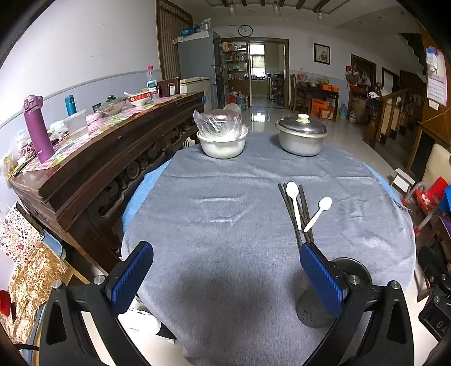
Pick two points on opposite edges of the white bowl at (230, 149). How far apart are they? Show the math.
Real size ≈ 14.9 cm
Opposite edges: (201, 145), (244, 145)
Size in the image = 244 - 201 = 43 px
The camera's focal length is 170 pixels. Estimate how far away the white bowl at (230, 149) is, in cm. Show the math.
Distance from the camera = focal length · real size / size in the image = 170 · 14.9 / 43 = 58.9 cm
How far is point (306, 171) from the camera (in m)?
0.509
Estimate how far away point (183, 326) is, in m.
0.202
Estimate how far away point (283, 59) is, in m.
3.433
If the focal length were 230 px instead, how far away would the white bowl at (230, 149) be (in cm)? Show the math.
Distance from the camera = focal length · real size / size in the image = 230 · 14.9 / 43 = 79.7 cm
